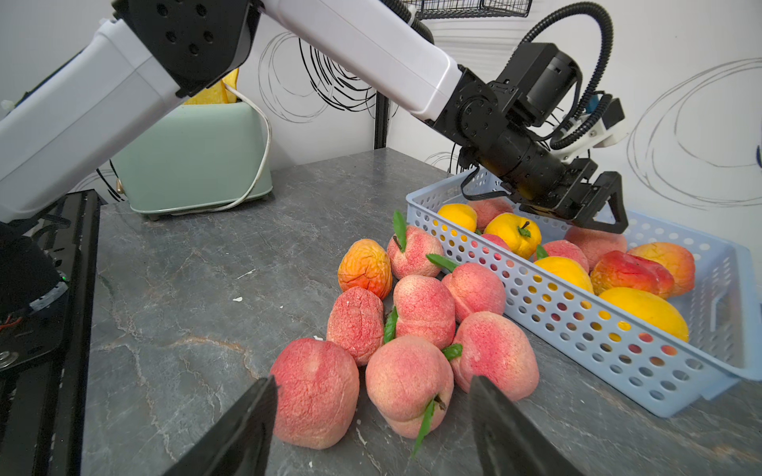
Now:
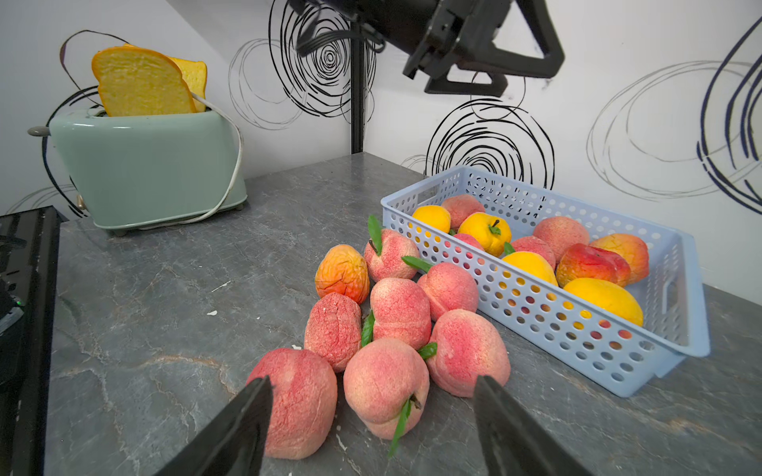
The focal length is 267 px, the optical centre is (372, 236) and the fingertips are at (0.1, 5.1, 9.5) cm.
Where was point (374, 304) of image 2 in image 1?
[398, 300]
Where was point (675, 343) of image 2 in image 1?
[728, 364]
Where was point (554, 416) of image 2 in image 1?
[584, 430]
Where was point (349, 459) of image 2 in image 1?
[369, 453]
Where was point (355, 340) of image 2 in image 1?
[377, 335]
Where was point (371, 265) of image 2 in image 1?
[394, 262]
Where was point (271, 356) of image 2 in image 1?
[296, 345]
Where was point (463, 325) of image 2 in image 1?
[491, 328]
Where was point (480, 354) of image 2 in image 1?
[509, 360]
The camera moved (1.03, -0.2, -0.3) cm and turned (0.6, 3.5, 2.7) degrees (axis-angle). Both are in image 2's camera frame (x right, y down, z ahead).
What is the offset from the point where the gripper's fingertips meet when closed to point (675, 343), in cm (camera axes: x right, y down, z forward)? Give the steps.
Match in image 1: (728, 364)
Lens distortion: small
With the camera's turn undone = (728, 364) rotated by (-0.6, -3.5, -2.7) degrees = (693, 342)
Disparity in x = 693 - 675 = 18 px
Pixels from centre = 693 - 372 = 321 px
Depth = (focal length * move right - pixels from centre * move ahead) / disparity = (267 * 1.03 - 321 * (-0.3)) / 18 = (275.01 - (-96.3)) / 18 = 371.31 / 18 = 20.6 cm
Right of the camera: about 23.5 cm
Down from the camera: about 7.7 cm
From the fingertips = (right, down, depth) - fingertips = (23.5, 7.7, 20.6) - (0.1, 5.1, 9.5) = (23.4, 2.6, 11.1) cm
Between the fingers? no
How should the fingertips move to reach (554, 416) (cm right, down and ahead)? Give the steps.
Match in image 1: (584, 430)
Lens distortion: small
With the camera's turn undone = (584, 430) rotated by (-0.6, -3.5, -2.7) degrees = (568, 416)
Disparity in x = 568 - 554 = 14 px
Pixels from centre = 568 - 372 = 196 px
Depth = (focal length * move right - pixels from centre * move ahead) / disparity = (267 * 1.03 - 196 * (-0.3)) / 14 = (275.01 - (-58.8)) / 14 = 333.81 / 14 = 23.8 cm
Right of the camera: about 16.2 cm
Down from the camera: about 15.0 cm
From the fingertips = (right, down, depth) - fingertips = (16.2, 15.0, 23.8) - (0.1, 5.1, 9.5) = (16.1, 9.9, 14.3) cm
Between the fingers? no
